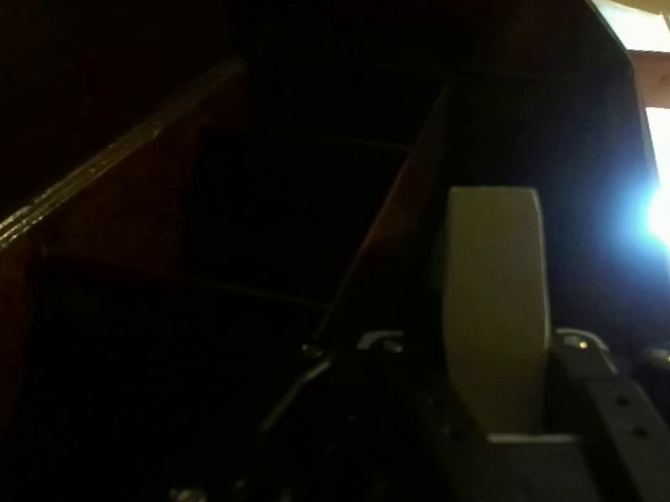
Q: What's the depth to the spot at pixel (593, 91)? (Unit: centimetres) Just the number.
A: 32.2
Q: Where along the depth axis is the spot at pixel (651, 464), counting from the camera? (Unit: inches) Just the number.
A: 3.0
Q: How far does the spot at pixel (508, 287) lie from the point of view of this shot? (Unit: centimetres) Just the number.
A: 13.5
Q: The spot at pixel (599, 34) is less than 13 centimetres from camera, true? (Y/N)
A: N
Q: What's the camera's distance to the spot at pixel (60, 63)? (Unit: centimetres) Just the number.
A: 23.9
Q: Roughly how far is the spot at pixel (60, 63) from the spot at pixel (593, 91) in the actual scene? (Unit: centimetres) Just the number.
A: 29.6
